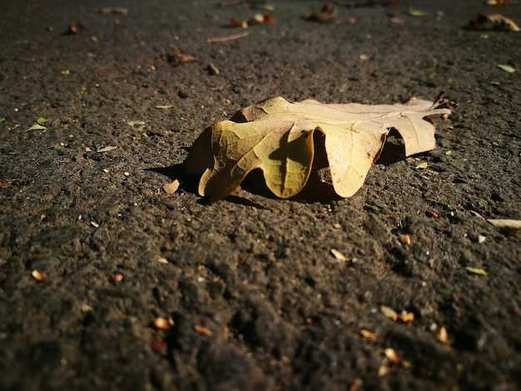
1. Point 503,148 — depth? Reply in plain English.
Judging by eye, point 503,148 is 0.368 m from the camera.
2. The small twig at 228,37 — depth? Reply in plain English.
Judging by eye, the small twig at 228,37 is 0.533 m from the camera.
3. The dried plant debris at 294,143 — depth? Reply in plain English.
Judging by eye, the dried plant debris at 294,143 is 0.323 m from the camera.
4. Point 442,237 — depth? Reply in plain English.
Judging by eye, point 442,237 is 0.311 m from the camera.
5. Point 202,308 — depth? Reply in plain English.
Judging by eye, point 202,308 is 0.282 m from the camera.
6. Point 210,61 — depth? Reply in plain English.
Judging by eye, point 210,61 is 0.480 m from the camera.
